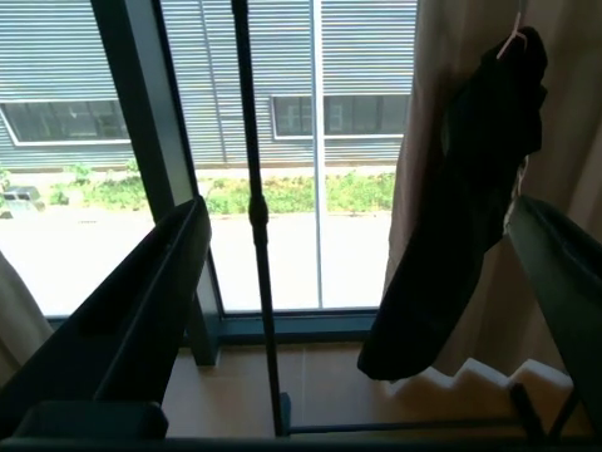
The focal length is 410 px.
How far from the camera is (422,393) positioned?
1269 mm

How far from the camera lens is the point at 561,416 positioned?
1.00 metres

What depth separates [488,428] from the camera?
1170 millimetres

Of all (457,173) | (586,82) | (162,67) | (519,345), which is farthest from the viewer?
(519,345)

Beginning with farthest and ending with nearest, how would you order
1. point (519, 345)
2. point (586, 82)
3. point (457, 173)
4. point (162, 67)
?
point (519, 345), point (162, 67), point (586, 82), point (457, 173)

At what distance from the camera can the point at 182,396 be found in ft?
4.23

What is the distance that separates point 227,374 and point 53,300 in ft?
2.79

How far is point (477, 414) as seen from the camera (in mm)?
1204

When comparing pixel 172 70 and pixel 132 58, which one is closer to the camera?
pixel 132 58

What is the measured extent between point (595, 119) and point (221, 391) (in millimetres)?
1247

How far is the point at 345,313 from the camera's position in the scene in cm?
154.7

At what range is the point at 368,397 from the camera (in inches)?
49.95

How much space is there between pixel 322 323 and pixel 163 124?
0.87 metres

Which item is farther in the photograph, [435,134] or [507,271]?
[507,271]

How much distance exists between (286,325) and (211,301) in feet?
0.94

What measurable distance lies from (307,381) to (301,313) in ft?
0.94

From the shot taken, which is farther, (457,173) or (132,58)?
(132,58)

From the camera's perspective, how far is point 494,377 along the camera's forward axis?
130.2cm

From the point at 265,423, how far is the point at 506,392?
30.15 inches

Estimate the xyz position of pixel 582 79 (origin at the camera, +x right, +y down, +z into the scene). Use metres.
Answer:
(0.572, -0.298, 0.783)

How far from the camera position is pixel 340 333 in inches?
56.74

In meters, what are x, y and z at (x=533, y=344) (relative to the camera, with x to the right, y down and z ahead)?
(0.764, 0.389, 1.278)

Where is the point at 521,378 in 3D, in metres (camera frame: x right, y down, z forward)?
(0.728, 0.505, 1.290)
